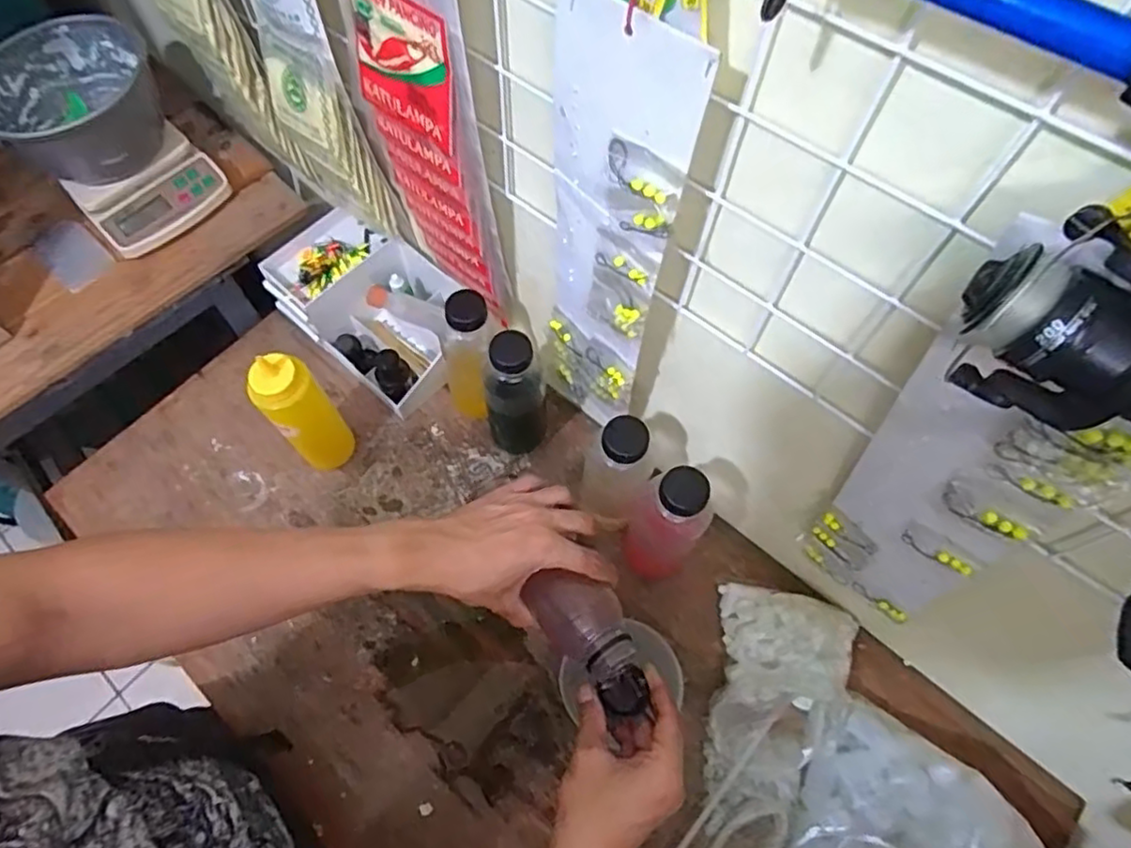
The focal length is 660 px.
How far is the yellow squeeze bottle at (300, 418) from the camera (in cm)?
68.8
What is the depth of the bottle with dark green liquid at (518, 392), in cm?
68.9
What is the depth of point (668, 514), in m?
0.59
